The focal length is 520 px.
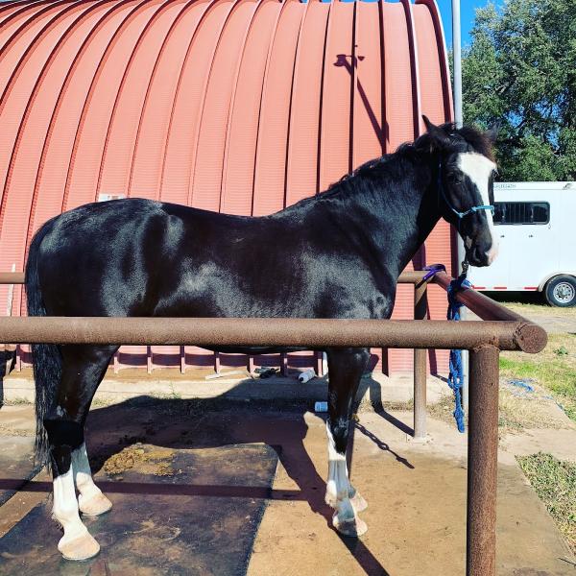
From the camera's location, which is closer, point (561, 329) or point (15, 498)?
point (15, 498)

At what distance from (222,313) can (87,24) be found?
7.00 metres

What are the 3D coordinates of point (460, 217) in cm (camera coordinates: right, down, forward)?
(104, -43, 314)

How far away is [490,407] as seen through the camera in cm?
175

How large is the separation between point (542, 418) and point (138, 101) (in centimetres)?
590

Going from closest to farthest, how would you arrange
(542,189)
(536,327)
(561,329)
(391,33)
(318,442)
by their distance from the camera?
(536,327)
(318,442)
(391,33)
(561,329)
(542,189)

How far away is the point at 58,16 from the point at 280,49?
3865mm

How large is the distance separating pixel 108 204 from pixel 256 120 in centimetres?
362

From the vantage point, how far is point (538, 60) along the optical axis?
19.5 meters

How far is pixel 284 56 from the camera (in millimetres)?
6941

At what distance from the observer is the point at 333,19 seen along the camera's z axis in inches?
296

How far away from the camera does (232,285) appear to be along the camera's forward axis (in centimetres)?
309

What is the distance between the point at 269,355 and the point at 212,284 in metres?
2.62

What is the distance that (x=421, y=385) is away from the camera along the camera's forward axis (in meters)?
4.35

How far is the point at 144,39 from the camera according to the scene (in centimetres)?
746

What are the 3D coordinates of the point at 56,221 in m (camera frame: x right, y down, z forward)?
(-1.37, -0.39, 3.07)

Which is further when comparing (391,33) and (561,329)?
(561,329)

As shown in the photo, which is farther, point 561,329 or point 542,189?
point 542,189

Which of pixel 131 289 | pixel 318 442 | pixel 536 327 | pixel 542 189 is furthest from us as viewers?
pixel 542 189

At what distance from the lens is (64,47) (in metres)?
7.51

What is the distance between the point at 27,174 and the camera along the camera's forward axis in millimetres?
6391

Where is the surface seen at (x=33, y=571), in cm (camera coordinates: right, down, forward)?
(-129, 144, 263)

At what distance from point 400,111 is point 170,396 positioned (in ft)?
13.5
